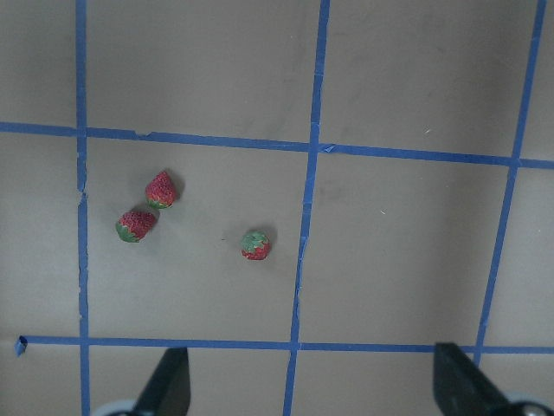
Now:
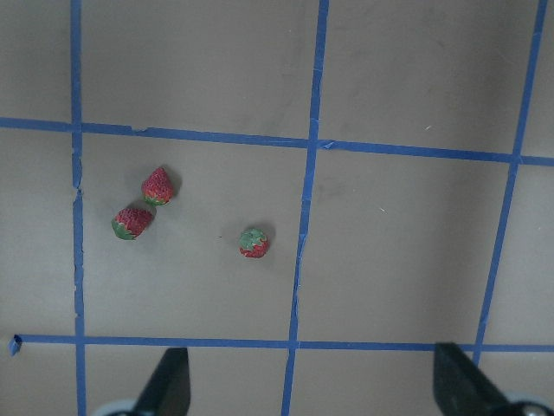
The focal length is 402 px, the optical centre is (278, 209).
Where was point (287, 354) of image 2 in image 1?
[289, 355]
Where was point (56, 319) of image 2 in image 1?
[61, 320]
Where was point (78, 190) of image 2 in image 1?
[82, 193]
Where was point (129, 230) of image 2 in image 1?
[133, 232]
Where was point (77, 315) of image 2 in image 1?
[81, 317]
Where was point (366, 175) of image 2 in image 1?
[367, 178]
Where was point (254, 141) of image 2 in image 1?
[256, 145]
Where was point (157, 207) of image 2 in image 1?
[161, 210]
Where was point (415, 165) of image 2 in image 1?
[415, 169]
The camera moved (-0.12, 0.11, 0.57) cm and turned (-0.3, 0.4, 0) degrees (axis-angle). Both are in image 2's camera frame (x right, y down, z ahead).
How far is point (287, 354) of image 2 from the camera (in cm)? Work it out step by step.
Match in image 1: (289, 355)
Lens distortion: small
With the camera's turn undone = (289, 355) rotated by (0.3, -0.4, 0) degrees = (286, 353)
Parallax in x = 286 − 287 = -1 px, too small to triangulate
Depth ≈ 48.1 cm
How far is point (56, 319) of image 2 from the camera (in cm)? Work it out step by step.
Match in image 1: (61, 320)
Lens distortion: small
With the camera's turn undone = (61, 320) rotated by (0.3, -0.4, 0) degrees = (58, 318)
Parallax in x = 58 − 56 = 2 px, too small to triangulate
Depth ≈ 44.5 cm
